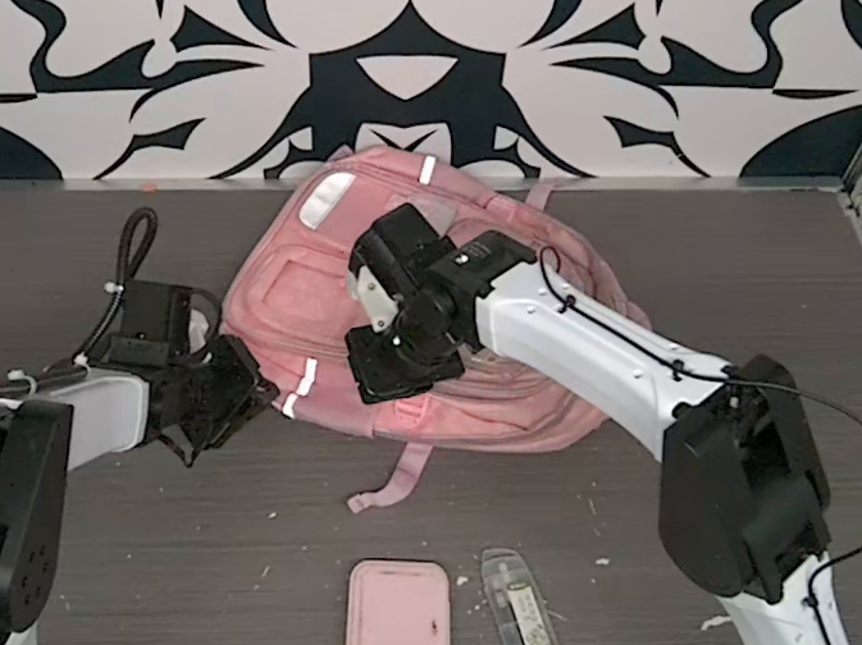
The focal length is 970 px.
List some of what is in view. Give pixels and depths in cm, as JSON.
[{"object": "clear plastic eraser case", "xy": [515, 597], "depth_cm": 88.4}]
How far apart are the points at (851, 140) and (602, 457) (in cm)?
57.3
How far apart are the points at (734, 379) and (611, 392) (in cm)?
7.6
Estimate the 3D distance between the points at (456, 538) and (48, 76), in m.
0.715
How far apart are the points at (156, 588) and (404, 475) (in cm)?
26.1
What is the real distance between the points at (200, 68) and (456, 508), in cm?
58.2
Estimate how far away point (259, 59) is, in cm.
115.8
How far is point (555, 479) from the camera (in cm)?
97.8
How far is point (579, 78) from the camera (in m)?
1.175
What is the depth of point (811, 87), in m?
1.180
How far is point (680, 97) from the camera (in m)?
1.214
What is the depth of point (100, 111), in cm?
120.4
